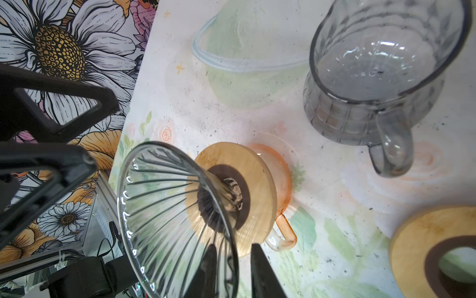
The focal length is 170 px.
**Question:** How far must the arm move sideways so the gripper is aligned with the wooden collar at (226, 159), in millimeters? Roughly is fine. Answer in a sentence.
**Answer:** Centering the tool tip on the wooden collar calls for a sideways translation of 5 millimetres to the left.

**Question:** How far is it, along the gripper's heading, from the fingertips to the wooden collar, in millimeters? Roughly is fine. Answer in a sentence.
**Answer:** In the pointing direction, the distance still to close between the jaws and the wooden collar is 77 millimetres.

